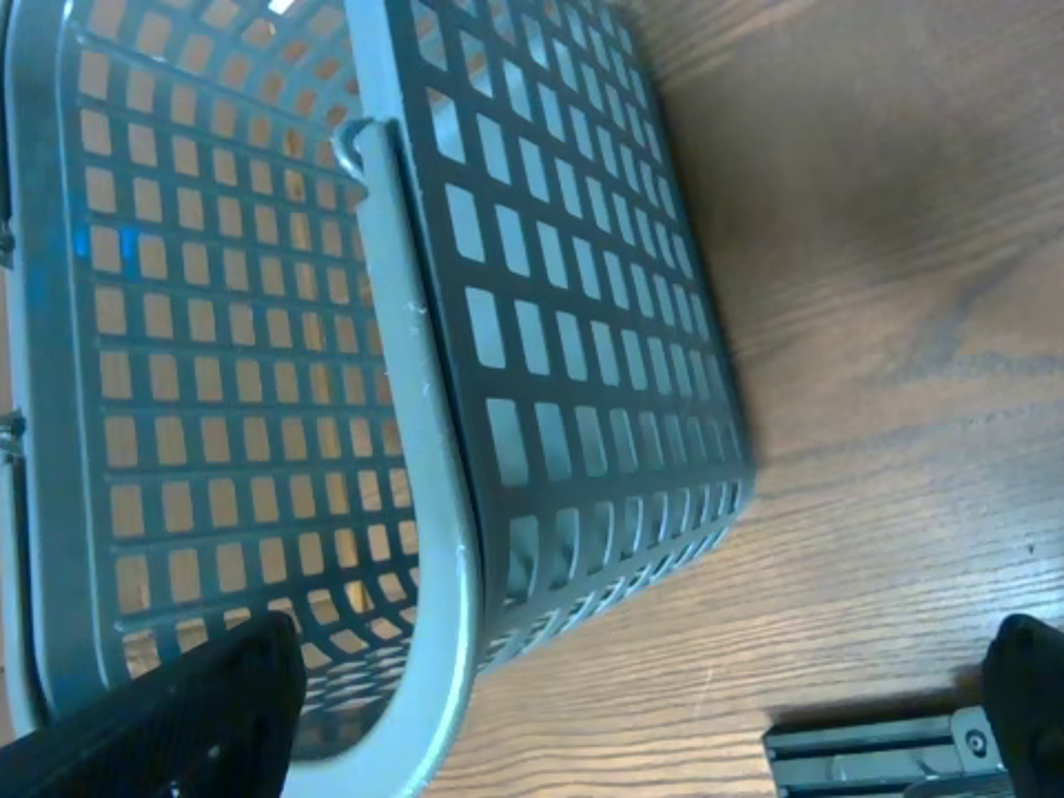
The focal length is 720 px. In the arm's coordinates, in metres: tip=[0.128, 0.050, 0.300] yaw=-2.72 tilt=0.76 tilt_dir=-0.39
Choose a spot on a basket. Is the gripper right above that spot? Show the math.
Basket: at (373, 424)
Where the gripper would land: (978, 508)
Error right in the image ≈ -0.314 m
Error up in the image ≈ 0.042 m
Image right, in the arm's axes = (cos(yaw), sin(yaw)) = (cos(-2.72), sin(-2.72)) = (-0.912, -0.409)
Image up, in the arm's axes = (-sin(yaw), cos(yaw)) = (0.409, -0.912)
Move = error right * image right + error up * image up = -0.314 * (-0.912, -0.409) + 0.042 * (0.409, -0.912) = (0.304, 0.090) m
New position = tip + move = (0.128, 0.050) + (0.304, 0.090) = (0.432, 0.140) m
Length of the move = sqrt(0.304^2 + 0.090^2) = 0.317 m
Lined up (within 0.02 m)? 0.317 >= 0.02, so no
